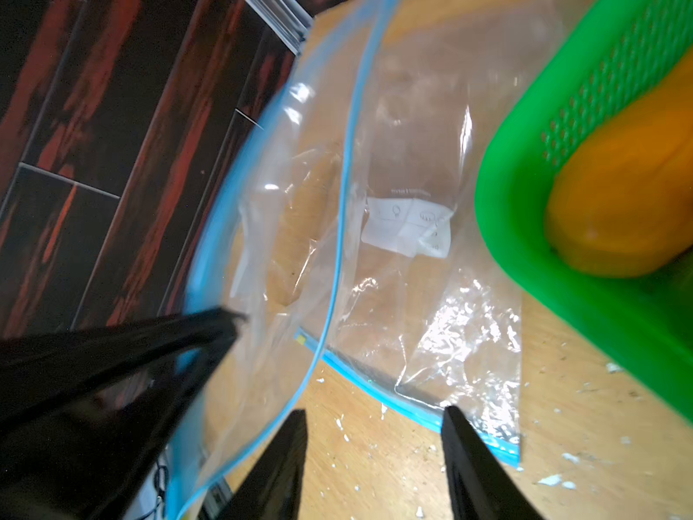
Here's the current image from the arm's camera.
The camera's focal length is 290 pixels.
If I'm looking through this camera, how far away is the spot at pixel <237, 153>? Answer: 24.1 inches
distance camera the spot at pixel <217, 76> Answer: 21.9 inches
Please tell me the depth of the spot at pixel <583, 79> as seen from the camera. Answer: 5.9 inches
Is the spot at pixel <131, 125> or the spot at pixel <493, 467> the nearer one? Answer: the spot at pixel <493, 467>
